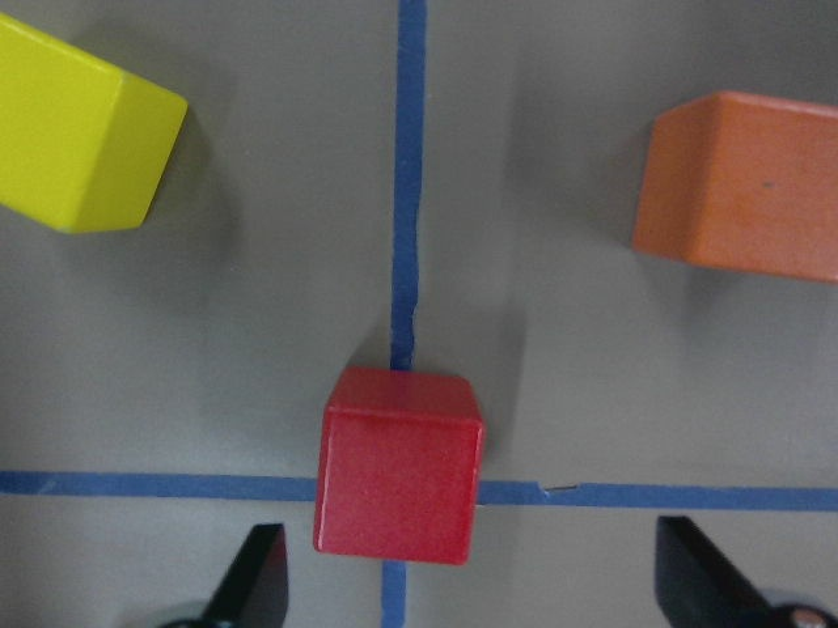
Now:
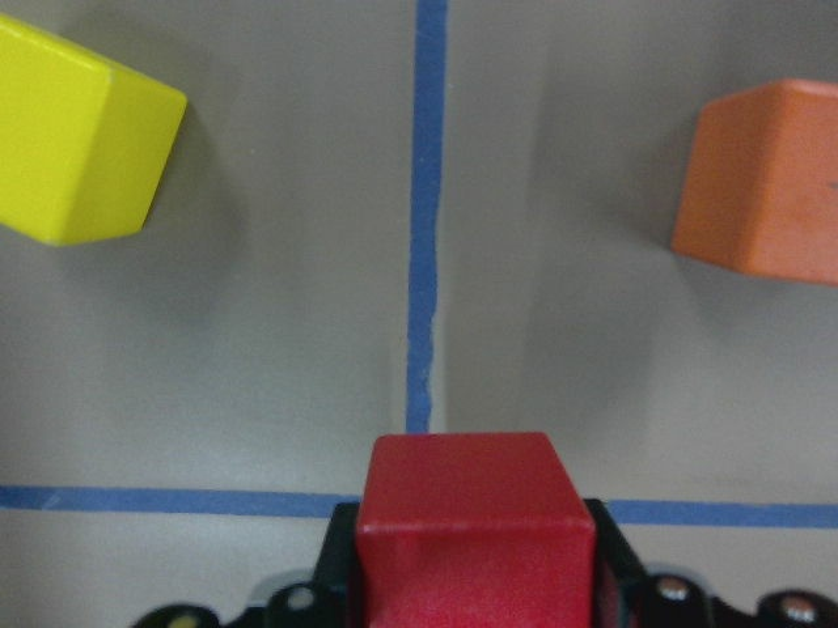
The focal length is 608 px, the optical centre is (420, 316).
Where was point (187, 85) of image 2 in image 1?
[188, 91]
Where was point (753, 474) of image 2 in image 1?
[712, 458]
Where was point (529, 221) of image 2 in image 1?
[503, 221]
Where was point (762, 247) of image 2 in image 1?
[707, 239]
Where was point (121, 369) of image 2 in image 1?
[119, 358]
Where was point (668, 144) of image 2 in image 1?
[628, 151]
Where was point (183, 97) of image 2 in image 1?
[184, 101]
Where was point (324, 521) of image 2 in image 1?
[311, 504]
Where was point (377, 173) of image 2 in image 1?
[363, 175]
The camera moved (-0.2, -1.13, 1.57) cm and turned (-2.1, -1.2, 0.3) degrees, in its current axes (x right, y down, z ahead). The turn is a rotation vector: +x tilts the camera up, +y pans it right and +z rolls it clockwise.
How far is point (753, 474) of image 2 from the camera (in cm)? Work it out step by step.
In image 1: (712, 458)
Lens distortion: small
With the camera's turn undone = (712, 458) rotated by (2.1, 1.2, -0.3) degrees = (726, 434)
Disparity in y = 434 - 474 = -40 px
Pixels from centre = 434 - 316 = 118 px
Depth = (focal length * move down - pixels from centre * move ahead) / disparity = (608 * (-1.13) - 118 * 1.57) / (-40) = (-687.04 - 185.26) / (-40) = -872.3 / (-40) = 21.8 cm
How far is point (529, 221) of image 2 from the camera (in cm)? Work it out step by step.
In image 1: (503, 221)
Lens distortion: small
With the camera's turn undone = (503, 221) rotated by (2.1, 1.2, -0.3) degrees = (516, 197)
Disparity in y = 197 - 221 = -24 px
Pixels from centre = 197 - 316 = -119 px
Depth = (focal length * move down - pixels from centre * move ahead) / disparity = (608 * (-1.13) - (-119) * 1.57) / (-24) = (-687.04 - (-186.83)) / (-24) = -500.21 / (-24) = 20.8 cm
